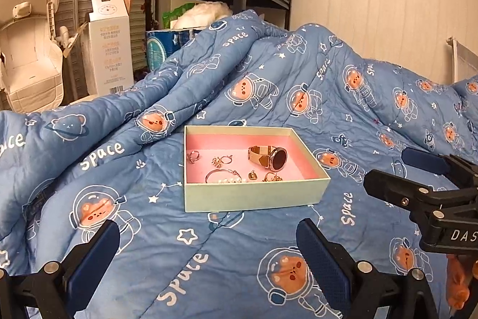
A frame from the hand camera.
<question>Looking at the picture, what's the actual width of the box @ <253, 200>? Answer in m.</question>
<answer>0.216m</answer>
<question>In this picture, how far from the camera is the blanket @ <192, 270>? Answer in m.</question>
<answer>Close to 0.205m.</answer>
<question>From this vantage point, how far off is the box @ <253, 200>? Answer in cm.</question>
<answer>Looks like 27.2cm.</answer>
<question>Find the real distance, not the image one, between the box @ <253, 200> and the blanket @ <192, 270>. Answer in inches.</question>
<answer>Close to 4.6in.</answer>
